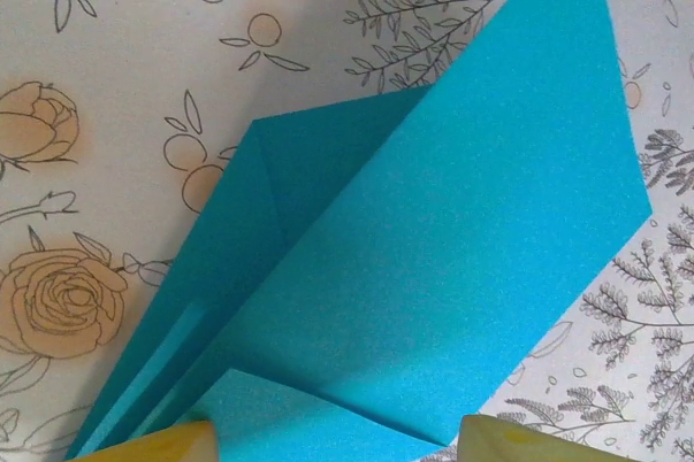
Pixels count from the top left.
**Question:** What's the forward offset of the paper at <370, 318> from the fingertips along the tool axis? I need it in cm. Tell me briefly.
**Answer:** It's 2.0 cm.

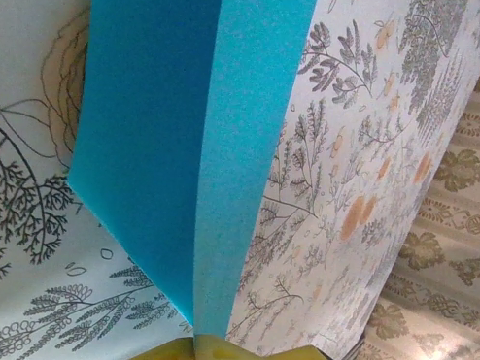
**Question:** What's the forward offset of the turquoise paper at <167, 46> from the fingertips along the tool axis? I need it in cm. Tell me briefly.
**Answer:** It's 1.3 cm.

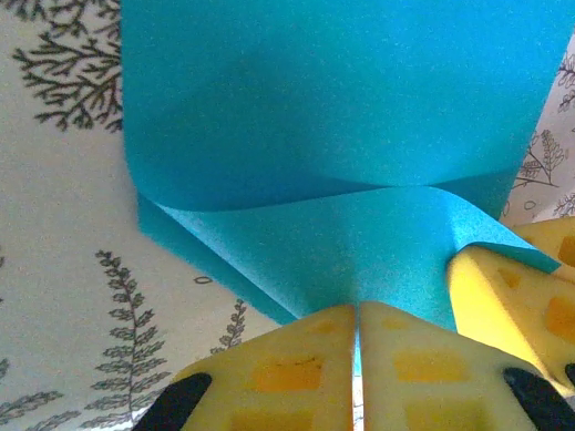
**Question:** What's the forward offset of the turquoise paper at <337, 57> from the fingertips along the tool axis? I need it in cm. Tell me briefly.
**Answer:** It's 0.8 cm.

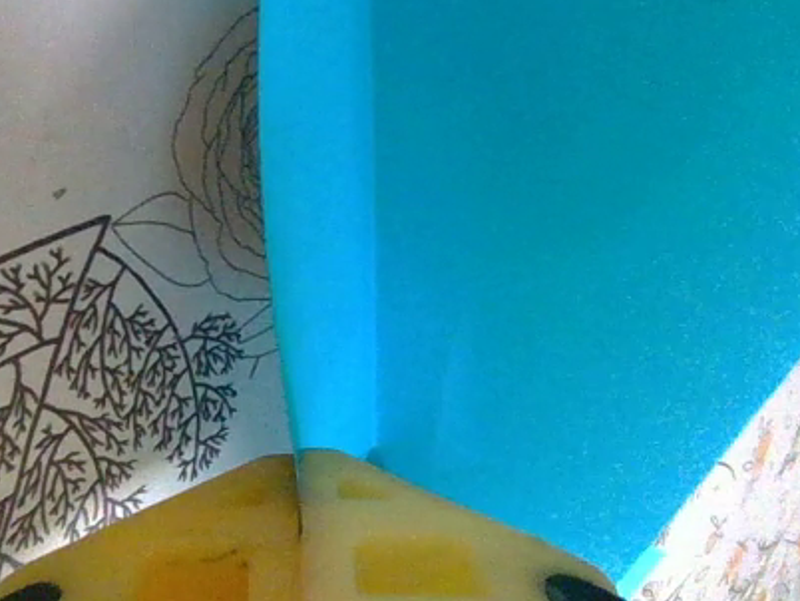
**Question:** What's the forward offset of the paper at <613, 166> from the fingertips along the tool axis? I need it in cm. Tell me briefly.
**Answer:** It's 2.0 cm.

